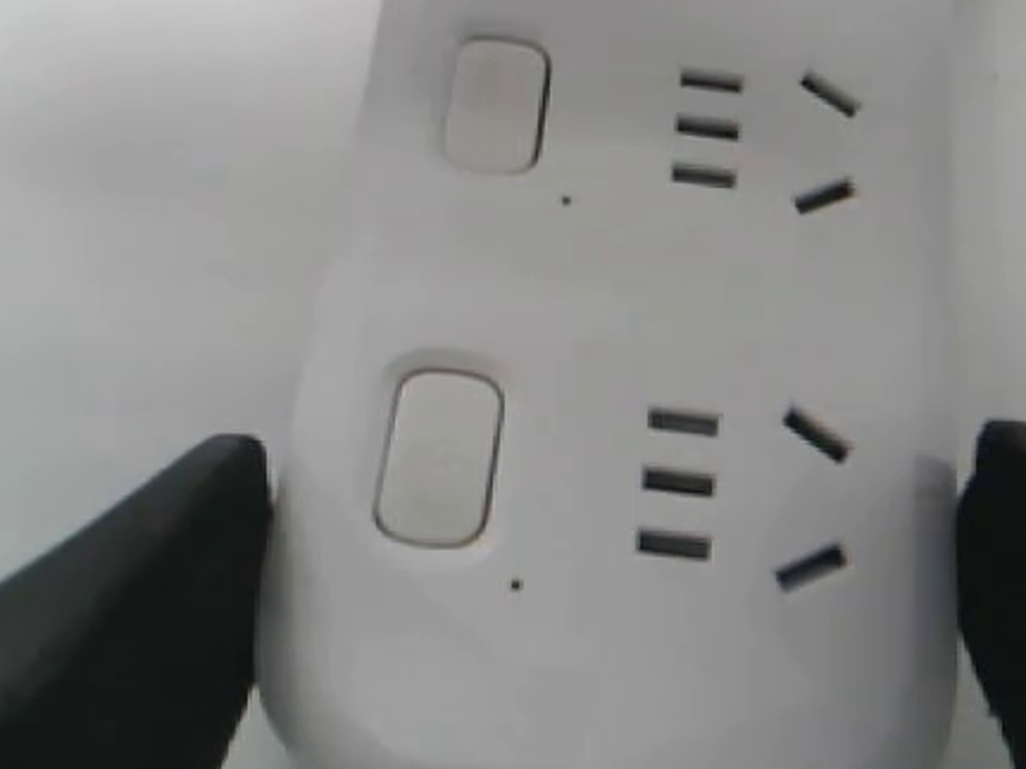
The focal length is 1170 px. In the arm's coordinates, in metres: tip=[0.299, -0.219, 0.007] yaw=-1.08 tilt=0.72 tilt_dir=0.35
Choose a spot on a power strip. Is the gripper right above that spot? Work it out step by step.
Power strip: pixel (636, 277)
Where the gripper would land: (621, 561)
Offset right in the image ≈ 0.001 m
Offset up in the image ≈ 0.027 m
Image right, in the arm's axes = (cos(yaw), sin(yaw)) = (cos(-1.08), sin(-1.08)) = (0.471, -0.882)
Image up, in the arm's axes = (-sin(yaw), cos(yaw)) = (0.882, 0.471)
Move = offset right * image right + offset up * image up = 0.001 * (0.471, -0.882) + 0.027 * (0.882, 0.471) = (0.024, 0.012) m
Goal = tip + move = (0.299, -0.219) + (0.024, 0.012) = (0.323, -0.207) m
Distance to move = sqrt(0.024^2 + 0.012^2) = 0.027 m
Lined up (within 0.02 m)? 0.027 >= 0.02, so no
